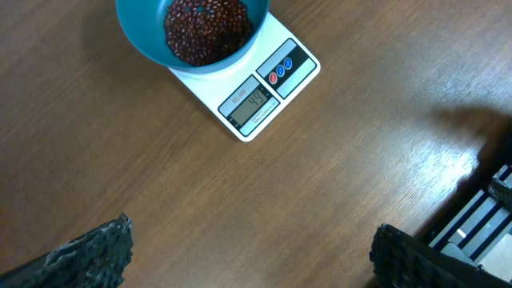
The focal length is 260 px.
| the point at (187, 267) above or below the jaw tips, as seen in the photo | below |
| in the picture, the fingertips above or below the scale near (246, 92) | below |
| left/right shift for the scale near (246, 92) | left by 15 mm |
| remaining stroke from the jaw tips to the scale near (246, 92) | 276 mm |
